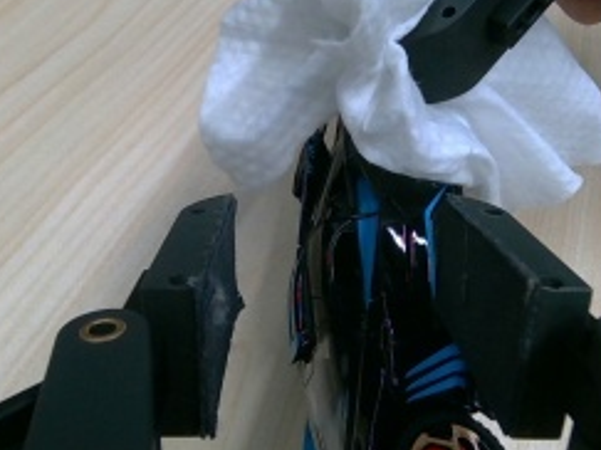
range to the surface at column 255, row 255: 18.2 centimeters
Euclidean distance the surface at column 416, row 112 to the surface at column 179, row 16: 17.7 centimeters
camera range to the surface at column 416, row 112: 10.8 centimeters
